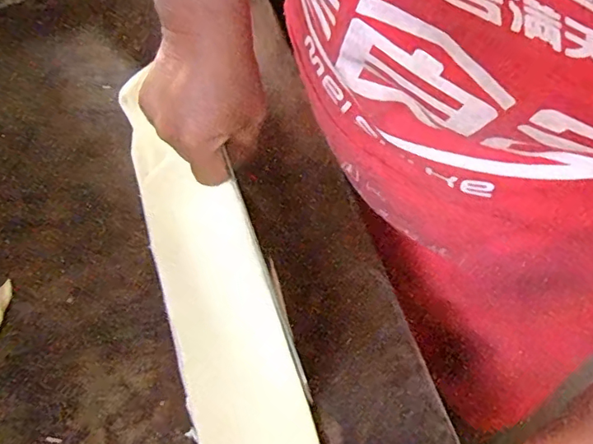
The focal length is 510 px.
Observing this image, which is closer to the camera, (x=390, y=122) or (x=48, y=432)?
(x=390, y=122)

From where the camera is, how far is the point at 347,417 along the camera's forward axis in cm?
34.6

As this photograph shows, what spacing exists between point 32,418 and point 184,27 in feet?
0.938

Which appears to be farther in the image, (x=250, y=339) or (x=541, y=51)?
(x=250, y=339)

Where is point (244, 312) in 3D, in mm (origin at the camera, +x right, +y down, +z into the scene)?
(-38, 65, 368)

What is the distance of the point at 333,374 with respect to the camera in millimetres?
358

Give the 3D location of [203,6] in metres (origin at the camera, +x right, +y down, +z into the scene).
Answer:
(-0.057, -0.133, 0.315)

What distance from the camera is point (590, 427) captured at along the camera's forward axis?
250mm

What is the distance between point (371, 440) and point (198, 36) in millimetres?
283

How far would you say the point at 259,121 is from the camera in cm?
35.2

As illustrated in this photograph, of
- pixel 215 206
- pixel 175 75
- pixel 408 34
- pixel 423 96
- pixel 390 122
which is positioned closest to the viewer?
pixel 408 34

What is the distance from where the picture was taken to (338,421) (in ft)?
1.130

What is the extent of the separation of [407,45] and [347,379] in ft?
0.754

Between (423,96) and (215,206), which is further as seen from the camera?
(215,206)

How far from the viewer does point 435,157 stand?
29.6 centimetres

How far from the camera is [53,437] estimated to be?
1.138 feet

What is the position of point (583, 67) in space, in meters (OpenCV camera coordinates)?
(0.094, -0.051, 0.173)

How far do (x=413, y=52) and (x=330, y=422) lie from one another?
24.1cm

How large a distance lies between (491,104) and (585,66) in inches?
1.96

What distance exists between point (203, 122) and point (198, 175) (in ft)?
0.157

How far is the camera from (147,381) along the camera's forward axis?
36.5cm

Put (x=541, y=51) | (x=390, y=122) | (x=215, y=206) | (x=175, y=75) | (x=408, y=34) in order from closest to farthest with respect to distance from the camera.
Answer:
(x=541, y=51) → (x=408, y=34) → (x=390, y=122) → (x=175, y=75) → (x=215, y=206)

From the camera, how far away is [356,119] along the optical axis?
31.7cm
